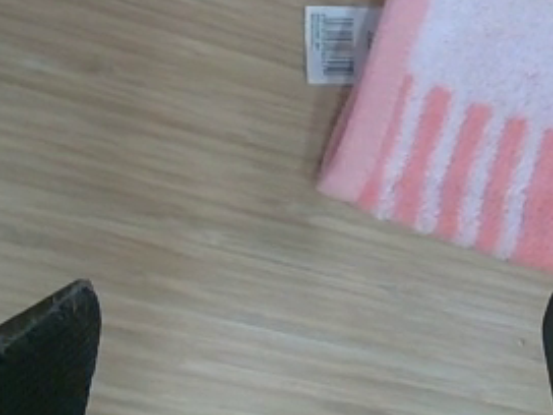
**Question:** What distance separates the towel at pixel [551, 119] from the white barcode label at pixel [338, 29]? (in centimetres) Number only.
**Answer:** 10

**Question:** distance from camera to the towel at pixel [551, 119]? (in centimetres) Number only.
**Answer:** 34

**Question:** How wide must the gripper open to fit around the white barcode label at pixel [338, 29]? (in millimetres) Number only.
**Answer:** 25

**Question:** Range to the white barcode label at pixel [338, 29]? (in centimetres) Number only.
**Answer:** 32

